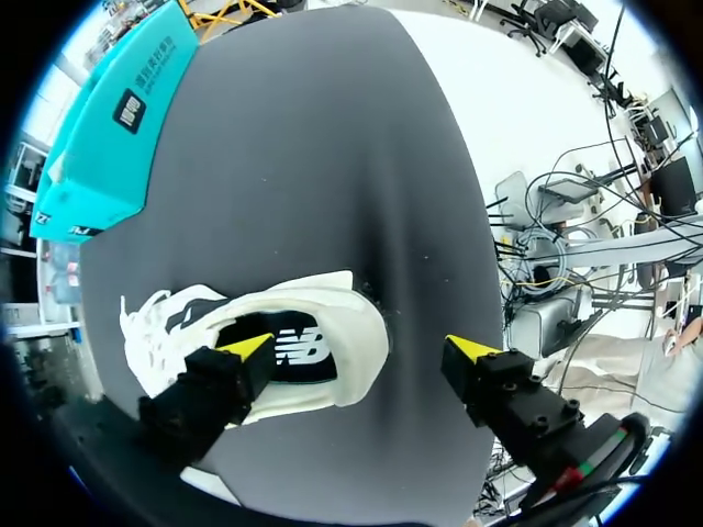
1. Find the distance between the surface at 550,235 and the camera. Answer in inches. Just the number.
27
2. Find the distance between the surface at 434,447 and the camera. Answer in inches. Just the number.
8
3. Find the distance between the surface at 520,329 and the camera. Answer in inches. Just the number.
30
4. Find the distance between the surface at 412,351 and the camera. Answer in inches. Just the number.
8
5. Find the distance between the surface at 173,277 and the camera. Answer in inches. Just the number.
8
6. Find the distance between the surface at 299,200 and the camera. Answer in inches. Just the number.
8
